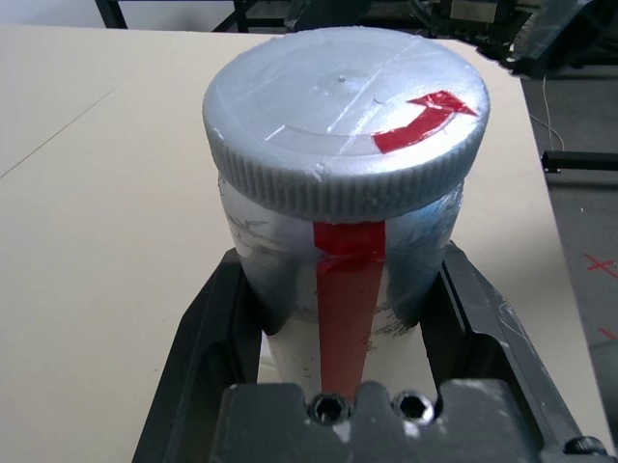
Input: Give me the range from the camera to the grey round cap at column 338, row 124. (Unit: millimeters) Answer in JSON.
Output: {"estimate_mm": 61}
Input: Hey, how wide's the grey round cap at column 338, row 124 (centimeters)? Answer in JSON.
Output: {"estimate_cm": 4.6}
